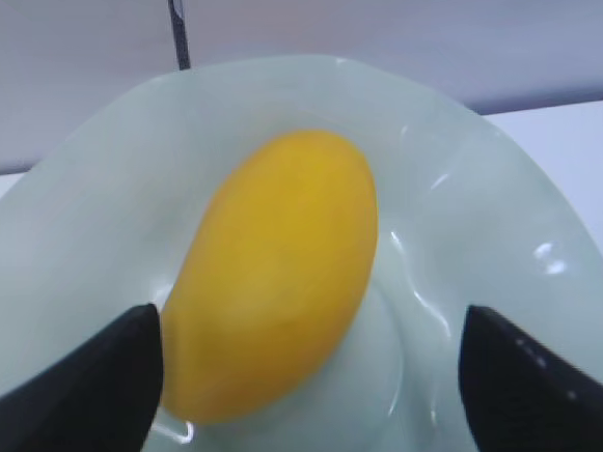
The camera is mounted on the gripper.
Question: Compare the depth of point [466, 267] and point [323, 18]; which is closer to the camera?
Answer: point [323, 18]

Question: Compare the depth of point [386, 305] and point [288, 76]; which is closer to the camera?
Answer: point [288, 76]

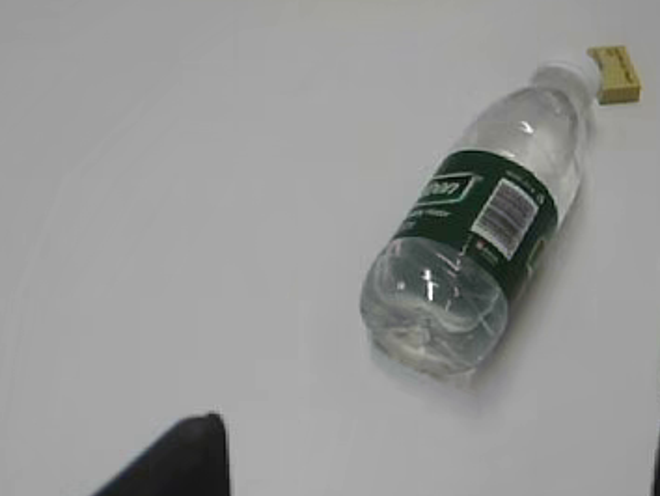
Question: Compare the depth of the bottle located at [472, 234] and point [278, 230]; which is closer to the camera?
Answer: the bottle located at [472, 234]

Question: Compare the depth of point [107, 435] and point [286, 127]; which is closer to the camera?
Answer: point [107, 435]

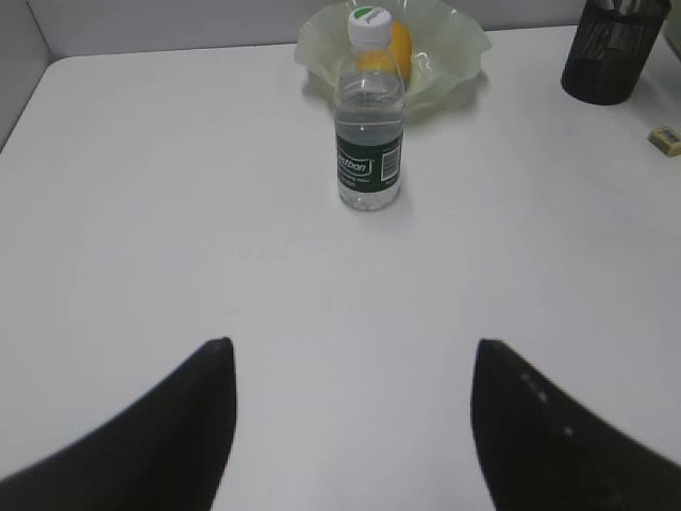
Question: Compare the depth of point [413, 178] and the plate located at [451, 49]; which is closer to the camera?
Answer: point [413, 178]

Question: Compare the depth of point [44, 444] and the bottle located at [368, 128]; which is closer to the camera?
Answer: point [44, 444]

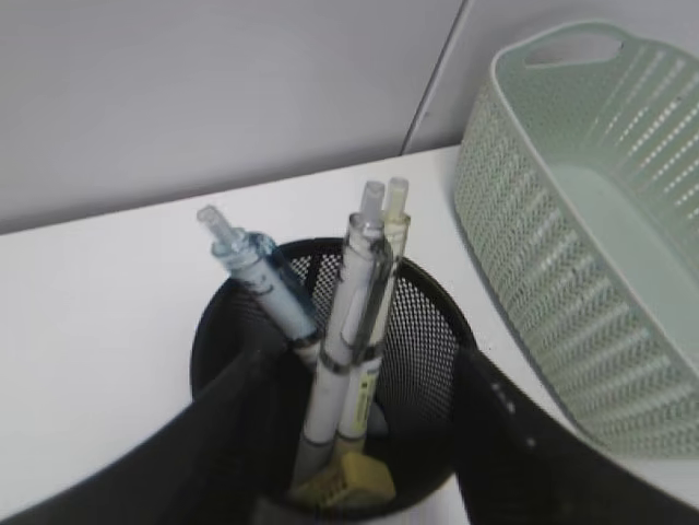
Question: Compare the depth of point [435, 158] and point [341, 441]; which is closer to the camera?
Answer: point [341, 441]

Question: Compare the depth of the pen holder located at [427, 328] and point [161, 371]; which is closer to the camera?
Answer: the pen holder located at [427, 328]

